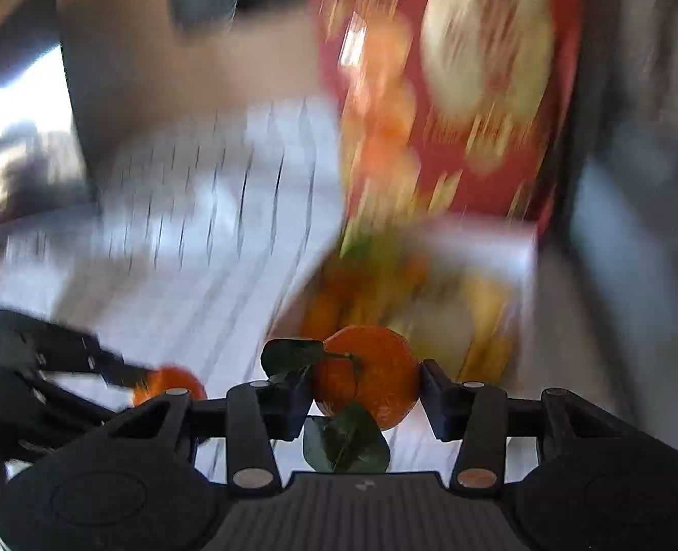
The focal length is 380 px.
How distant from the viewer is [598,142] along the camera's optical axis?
0.34 metres

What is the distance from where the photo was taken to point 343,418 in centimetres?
11.2

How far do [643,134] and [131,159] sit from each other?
2.386 feet

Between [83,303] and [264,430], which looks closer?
[264,430]

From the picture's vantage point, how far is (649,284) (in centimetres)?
20.8

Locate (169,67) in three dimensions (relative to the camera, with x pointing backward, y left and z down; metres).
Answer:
(-0.466, 0.258, -0.308)

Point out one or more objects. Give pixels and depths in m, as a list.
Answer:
- leafy mandarin (369,376): 0.121 m

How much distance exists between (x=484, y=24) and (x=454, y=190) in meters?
0.17

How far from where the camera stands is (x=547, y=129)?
1.010ft

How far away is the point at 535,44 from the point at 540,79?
34 mm

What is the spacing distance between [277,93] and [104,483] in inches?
20.07

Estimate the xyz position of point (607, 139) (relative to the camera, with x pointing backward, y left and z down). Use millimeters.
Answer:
(-337, -306, -158)

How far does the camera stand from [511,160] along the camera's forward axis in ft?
1.09

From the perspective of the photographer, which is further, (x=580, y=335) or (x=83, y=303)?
(x=83, y=303)

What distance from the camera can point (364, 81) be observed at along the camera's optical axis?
35.3 cm

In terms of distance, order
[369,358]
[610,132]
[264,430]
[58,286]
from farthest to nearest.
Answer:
1. [58,286]
2. [610,132]
3. [369,358]
4. [264,430]

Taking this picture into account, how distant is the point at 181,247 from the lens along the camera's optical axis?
1.734ft

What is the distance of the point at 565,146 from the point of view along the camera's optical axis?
1.135 feet
